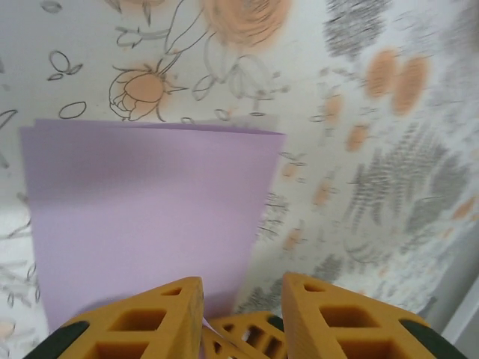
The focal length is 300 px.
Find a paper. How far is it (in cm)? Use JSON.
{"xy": [140, 209], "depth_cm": 11.8}
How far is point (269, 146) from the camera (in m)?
0.146
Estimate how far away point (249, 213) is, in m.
0.158
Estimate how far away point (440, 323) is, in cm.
67.1
